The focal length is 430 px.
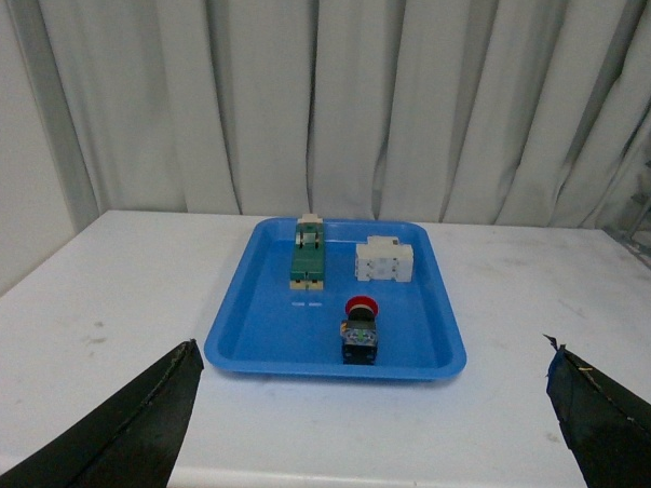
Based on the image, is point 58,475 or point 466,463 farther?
point 466,463

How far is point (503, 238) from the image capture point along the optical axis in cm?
70.4

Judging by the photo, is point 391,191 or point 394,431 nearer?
point 394,431

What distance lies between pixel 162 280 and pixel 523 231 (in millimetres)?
577

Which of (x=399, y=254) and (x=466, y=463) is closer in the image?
(x=466, y=463)

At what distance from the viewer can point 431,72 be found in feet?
1.97

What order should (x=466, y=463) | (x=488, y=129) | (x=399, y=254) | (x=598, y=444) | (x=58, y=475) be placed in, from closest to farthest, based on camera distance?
(x=58, y=475) → (x=598, y=444) → (x=466, y=463) → (x=399, y=254) → (x=488, y=129)

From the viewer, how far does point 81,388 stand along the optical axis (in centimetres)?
42.2

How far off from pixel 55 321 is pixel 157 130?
1.071 ft

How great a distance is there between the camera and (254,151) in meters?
0.69

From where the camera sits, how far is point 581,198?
0.70 m

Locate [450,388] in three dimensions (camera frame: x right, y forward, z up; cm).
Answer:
(12.5, 42.5, -14.4)

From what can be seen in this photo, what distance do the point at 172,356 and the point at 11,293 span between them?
60.6 cm

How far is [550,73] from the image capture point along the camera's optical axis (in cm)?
59.1

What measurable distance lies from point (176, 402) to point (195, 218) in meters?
0.70

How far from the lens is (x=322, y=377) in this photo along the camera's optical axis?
0.43 m

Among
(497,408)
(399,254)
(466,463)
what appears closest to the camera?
(466,463)

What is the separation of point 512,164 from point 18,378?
707 millimetres

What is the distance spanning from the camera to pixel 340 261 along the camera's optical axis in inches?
24.57

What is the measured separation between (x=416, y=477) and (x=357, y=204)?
18.37 inches

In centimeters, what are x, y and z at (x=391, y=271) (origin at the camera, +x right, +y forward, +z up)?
(8.8, 57.5, -3.7)

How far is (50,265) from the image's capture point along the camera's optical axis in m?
0.62

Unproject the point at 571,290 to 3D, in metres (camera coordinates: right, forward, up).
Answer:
(0.334, 0.576, -0.064)
